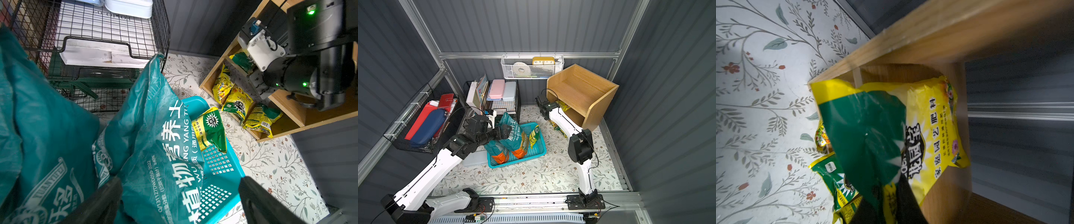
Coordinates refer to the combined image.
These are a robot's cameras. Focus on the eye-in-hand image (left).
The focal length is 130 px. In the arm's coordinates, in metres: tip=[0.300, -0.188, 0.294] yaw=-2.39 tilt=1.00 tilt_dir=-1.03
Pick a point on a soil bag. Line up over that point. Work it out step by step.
Soil bag: pixel (155, 151)
Going straight down, the gripper lands at: (163, 183)
Error right in the image ≈ -0.011 m
Error up in the image ≈ 0.035 m
Image right, in the arm's axes = (cos(yaw), sin(yaw)) = (cos(-2.39), sin(-2.39)) = (-0.731, -0.683)
Image up, in the arm's axes = (-sin(yaw), cos(yaw)) = (0.683, -0.731)
Move = error right * image right + error up * image up = -0.011 * (-0.731, -0.683) + 0.035 * (0.683, -0.731) = (0.032, -0.018) m
Goal = tip + move = (0.300, -0.188) + (0.032, -0.018) = (0.332, -0.206) m
Distance to move = sqrt(0.032^2 + (-0.018)^2) = 0.037 m
Lined up already (within 0.02 m)? 0.037 >= 0.02, so no
